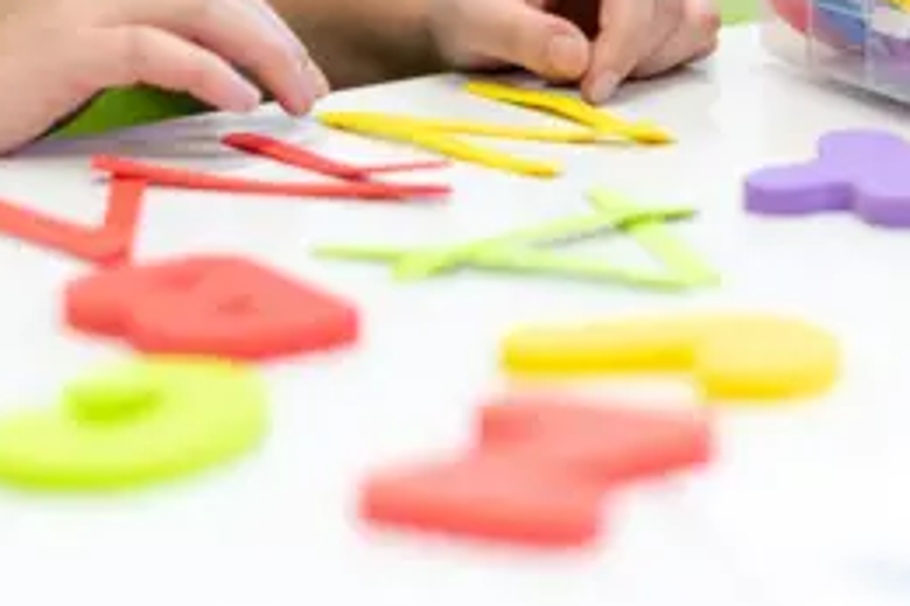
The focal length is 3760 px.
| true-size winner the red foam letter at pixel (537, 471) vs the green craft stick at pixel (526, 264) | green craft stick |
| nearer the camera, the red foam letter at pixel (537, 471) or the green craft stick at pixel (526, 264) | red foam letter |
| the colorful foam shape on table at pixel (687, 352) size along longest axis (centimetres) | 8.2 |
